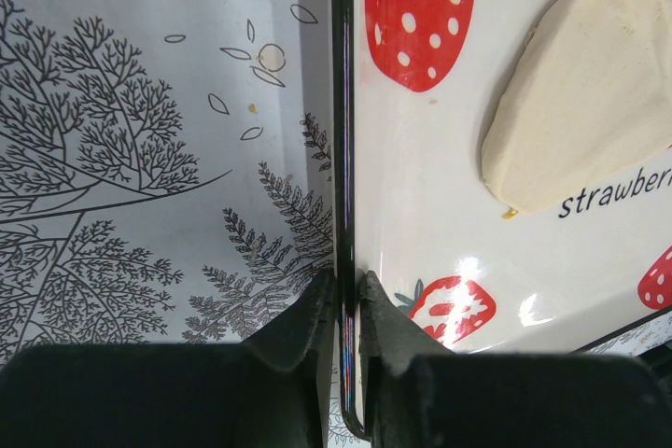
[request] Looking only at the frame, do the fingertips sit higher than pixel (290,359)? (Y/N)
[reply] Y
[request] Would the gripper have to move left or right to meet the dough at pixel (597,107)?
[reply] right
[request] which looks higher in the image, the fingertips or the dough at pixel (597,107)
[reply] the dough at pixel (597,107)
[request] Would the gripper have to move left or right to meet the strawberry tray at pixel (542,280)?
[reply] right
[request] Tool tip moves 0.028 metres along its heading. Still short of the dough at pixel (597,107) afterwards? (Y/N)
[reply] Y
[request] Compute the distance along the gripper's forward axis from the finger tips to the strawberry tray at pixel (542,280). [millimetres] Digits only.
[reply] 35
